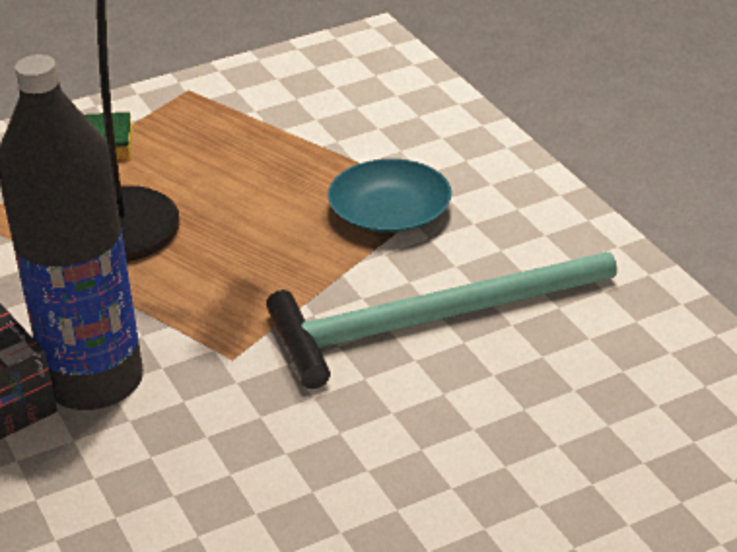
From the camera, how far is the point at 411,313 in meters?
1.335

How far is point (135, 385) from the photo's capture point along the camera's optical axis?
129.0 cm

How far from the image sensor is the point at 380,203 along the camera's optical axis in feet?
4.917

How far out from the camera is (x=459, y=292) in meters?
1.349

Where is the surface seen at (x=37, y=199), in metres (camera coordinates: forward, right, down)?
(1.139, -0.252, -0.059)

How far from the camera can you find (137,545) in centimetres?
115.0

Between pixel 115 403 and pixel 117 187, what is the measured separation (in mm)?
256

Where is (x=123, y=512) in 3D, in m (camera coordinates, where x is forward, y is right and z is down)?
(1.178, -0.195, 0.188)

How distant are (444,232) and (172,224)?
10.45 inches

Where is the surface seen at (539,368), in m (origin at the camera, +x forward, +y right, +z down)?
(1.304, 0.149, 0.080)

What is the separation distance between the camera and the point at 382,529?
1.159 m

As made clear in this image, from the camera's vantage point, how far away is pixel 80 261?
1180 mm

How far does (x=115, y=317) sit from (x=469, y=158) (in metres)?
0.484

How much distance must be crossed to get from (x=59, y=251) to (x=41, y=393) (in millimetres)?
146

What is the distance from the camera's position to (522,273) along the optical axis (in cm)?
136.9

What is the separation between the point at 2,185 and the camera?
115.4cm

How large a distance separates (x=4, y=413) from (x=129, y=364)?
0.112 m
